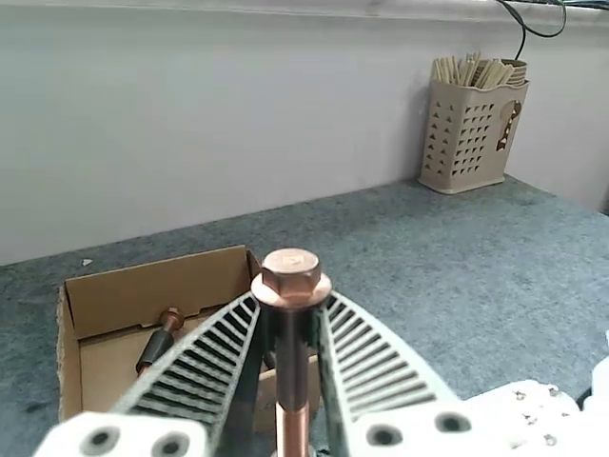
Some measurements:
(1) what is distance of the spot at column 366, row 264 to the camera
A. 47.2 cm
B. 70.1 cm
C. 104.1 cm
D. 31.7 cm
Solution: A.
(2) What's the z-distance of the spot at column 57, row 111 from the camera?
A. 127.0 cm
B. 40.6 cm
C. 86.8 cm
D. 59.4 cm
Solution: B.
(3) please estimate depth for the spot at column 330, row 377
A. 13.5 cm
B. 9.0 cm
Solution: B.
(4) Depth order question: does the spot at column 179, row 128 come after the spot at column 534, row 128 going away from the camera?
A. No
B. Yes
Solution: A.
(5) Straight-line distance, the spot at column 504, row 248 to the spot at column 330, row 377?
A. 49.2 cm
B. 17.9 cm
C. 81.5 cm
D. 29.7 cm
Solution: A.
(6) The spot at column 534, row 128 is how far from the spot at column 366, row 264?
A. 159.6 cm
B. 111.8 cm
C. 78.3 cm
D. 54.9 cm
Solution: D.
